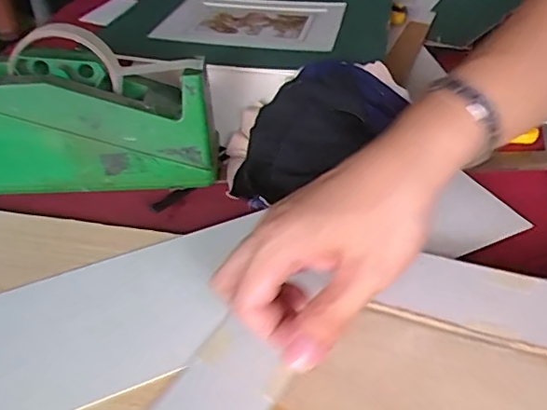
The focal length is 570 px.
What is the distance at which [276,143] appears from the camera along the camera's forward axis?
0.48m

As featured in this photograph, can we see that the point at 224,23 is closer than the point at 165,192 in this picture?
No

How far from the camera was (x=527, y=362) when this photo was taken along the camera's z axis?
0.968ft

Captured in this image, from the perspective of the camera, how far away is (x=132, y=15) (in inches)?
25.22

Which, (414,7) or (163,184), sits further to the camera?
(414,7)

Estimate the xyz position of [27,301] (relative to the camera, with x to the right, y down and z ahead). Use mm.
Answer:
(-167, 65, 383)

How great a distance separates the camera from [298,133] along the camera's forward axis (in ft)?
1.57

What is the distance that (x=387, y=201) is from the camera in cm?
26.8

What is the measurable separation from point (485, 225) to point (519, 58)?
0.15 m

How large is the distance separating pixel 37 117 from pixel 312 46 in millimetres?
278

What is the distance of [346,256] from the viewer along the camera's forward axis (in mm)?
272

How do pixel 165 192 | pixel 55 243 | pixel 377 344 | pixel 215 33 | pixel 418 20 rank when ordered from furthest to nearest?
pixel 418 20 > pixel 215 33 > pixel 165 192 > pixel 55 243 > pixel 377 344

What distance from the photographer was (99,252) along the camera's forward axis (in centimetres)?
40.4

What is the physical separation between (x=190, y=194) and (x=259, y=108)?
0.334ft

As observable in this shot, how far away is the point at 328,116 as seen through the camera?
48.0 cm

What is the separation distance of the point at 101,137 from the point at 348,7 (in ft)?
1.13

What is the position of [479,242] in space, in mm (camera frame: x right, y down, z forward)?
(146, 27, 404)

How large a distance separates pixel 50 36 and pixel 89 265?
177mm

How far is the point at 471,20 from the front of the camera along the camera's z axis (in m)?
1.16

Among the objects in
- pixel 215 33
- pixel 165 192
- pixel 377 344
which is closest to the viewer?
pixel 377 344

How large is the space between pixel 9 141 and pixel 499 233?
370 mm

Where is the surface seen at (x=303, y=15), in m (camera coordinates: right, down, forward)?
(0.033, -0.210, 0.628)
